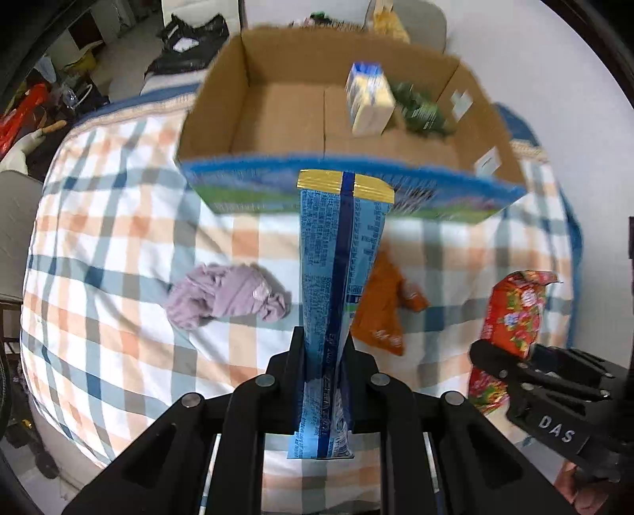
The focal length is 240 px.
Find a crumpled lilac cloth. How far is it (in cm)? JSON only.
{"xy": [226, 295], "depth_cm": 21.4}
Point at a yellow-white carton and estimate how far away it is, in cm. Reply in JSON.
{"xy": [369, 99], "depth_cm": 21.5}
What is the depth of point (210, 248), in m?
0.233
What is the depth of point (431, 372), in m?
0.238
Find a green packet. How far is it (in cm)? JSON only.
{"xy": [420, 107], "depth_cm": 26.1}
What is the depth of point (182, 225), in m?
0.233
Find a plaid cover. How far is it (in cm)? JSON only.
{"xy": [119, 237], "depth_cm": 21.8}
